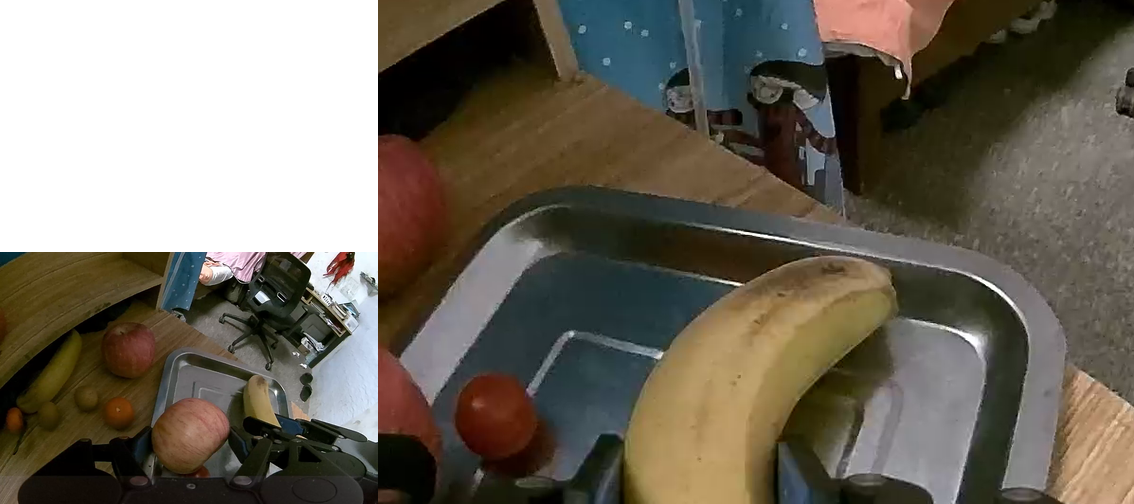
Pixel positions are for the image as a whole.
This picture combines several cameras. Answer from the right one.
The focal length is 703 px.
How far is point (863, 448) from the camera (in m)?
0.18
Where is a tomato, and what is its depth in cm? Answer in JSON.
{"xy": [495, 417], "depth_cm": 18.9}
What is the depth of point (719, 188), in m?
0.26
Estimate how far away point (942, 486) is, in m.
0.17
